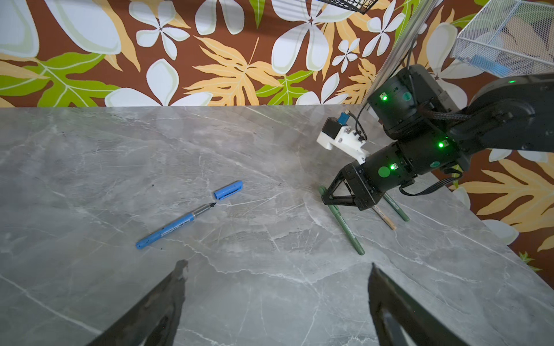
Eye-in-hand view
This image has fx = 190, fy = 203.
1. By how much, and which way, is the green pen @ (x=333, y=208) off to the side of the gripper? Reply in plain English.
The left/right gap between the gripper fingers and the green pen @ (x=333, y=208) measures 11.7cm right.
2. How far do the fingertips need to slide left or right to match up with the blue pen cap @ (x=231, y=189)? Reply in plain English.
Relative to the jaws, the side-to-side position of the blue pen cap @ (x=231, y=189) is 8.2cm left.
3. How far should the end effector advance along its axis to be level with the blue pen cap @ (x=231, y=189)? Reply in plain English.
The remaining forward travel before the fingers are even with the blue pen cap @ (x=231, y=189) is 24.6cm.
4. Question for the scene: gripper goes 60cm ahead in its facing direction — is the green pen @ (x=333, y=208) still beyond it? Reply YES or NO.
NO
